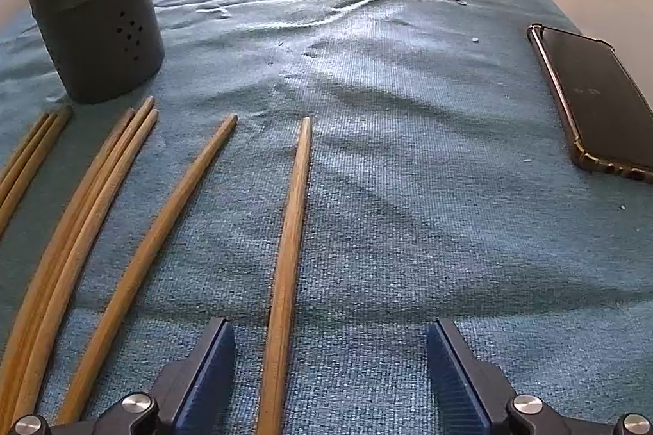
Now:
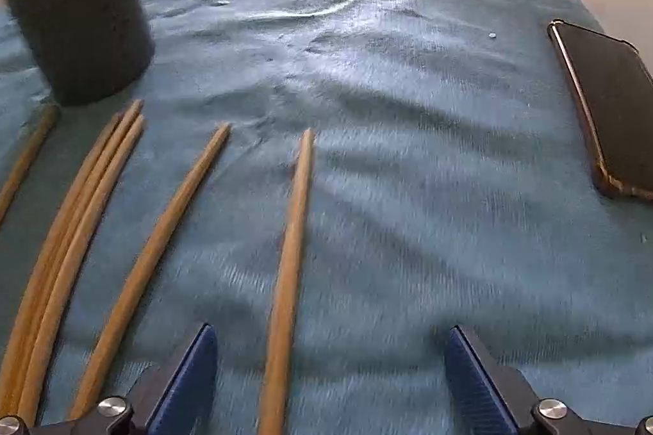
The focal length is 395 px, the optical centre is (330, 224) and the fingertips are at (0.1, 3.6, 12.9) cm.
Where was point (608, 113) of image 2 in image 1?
[584, 101]
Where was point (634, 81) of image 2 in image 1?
[610, 74]
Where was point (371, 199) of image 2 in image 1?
[364, 174]
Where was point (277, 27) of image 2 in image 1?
[276, 36]
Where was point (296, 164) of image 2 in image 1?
[297, 147]
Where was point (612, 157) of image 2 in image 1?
[589, 138]
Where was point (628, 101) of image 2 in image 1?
[604, 91]
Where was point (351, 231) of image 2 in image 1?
[347, 201]
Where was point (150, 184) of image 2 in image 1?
[162, 167]
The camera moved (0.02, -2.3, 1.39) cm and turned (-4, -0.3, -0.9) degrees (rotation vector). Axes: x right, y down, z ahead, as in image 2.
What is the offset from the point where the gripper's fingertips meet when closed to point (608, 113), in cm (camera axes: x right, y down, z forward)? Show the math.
Match in image 1: (584, 101)
Lens distortion: noticeable, but triangulation still works here
Without the rotation = (584, 101) rotated by (4, 0.3, 0.9) degrees = (595, 74)
Shift in y = 74 - 113 = -39 px
Pixels from centre = 74 - 224 = -150 px
Depth = (focal length · move down - pixels from centre · move ahead) / shift = (395 · (-2.3) - (-150) · 1.39) / (-39) = (-908.5 - (-208.5)) / (-39) = -700 / (-39) = 17.9 cm
Right of the camera ≈ 16.1 cm
Down from the camera ≈ -6.4 cm
From the fingertips = (right, down, depth) - fingertips = (16.1, -6.4, 17.9) - (0.1, 3.6, 12.9) = (16.0, -10.0, 5.0) cm
Between the fingers? no
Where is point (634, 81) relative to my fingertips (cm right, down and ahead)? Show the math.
Match in image 1: (610, 74)
Lens distortion: noticeable, but triangulation still works here
Without the rotation = (610, 74) rotated by (4, 0.3, 0.9) degrees = (624, 46)
Shift in y = 46 - 81 = -35 px
Pixels from centre = 46 - 224 = -178 px
Depth = (focal length · move down - pixels from centre · move ahead) / shift = (395 · (-2.3) - (-178) · 1.39) / (-35) = (-908.5 - (-247.42)) / (-35) = -661.08 / (-35) = 18.9 cm
Right of the camera ≈ 20.1 cm
Down from the camera ≈ -9.5 cm
From the fingertips = (right, down, depth) - fingertips = (20.1, -9.5, 18.9) - (0.1, 3.6, 12.9) = (20.0, -13.1, 6.0) cm
Between the fingers? no
